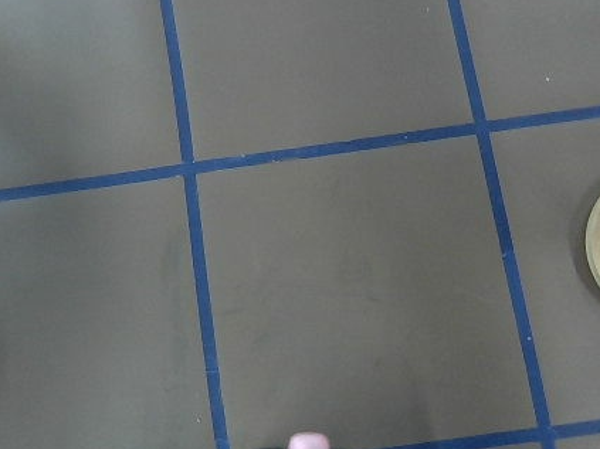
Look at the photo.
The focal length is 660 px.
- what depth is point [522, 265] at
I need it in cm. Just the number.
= 51.6
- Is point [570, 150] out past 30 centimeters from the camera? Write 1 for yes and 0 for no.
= 1
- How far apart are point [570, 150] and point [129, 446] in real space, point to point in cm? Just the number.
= 40.9
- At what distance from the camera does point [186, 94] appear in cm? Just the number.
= 53.7
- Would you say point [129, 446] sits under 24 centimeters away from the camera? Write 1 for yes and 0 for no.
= 0
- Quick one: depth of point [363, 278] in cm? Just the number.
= 51.0
